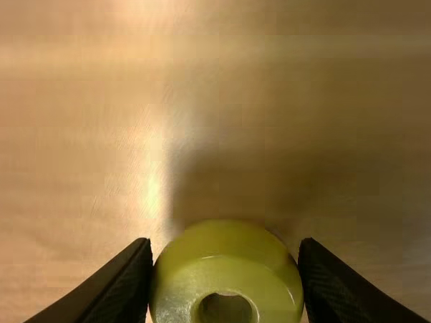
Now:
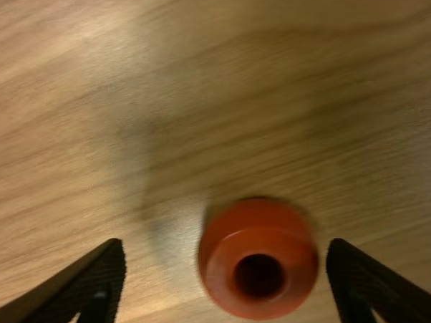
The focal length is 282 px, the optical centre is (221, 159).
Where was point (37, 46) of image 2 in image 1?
out of view
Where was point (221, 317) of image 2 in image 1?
out of view
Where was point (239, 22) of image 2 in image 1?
out of view
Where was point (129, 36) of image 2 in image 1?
out of view
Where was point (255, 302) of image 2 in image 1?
out of view
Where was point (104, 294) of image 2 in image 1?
on the gripper
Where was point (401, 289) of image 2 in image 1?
on the gripper
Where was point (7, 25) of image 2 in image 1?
out of view
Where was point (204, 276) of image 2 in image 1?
moved
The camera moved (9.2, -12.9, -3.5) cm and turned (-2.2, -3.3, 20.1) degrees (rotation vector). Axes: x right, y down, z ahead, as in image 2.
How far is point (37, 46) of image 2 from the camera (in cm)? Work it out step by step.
In image 1: out of view, so can't triangulate
Depth ≈ 9.1 cm
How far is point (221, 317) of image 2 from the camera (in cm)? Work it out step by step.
In image 1: out of view, so can't triangulate
Depth ≈ 12.1 cm
